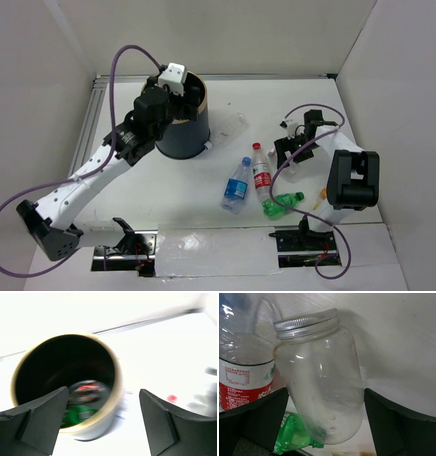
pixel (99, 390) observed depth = 46.8 cm
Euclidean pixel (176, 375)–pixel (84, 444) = 44.6 cm
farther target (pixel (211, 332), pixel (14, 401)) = pixel (211, 332)
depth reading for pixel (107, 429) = 45.5 cm
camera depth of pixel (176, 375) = 55.6 cm
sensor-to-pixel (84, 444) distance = 43.4 cm
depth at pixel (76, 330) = 62.8 cm
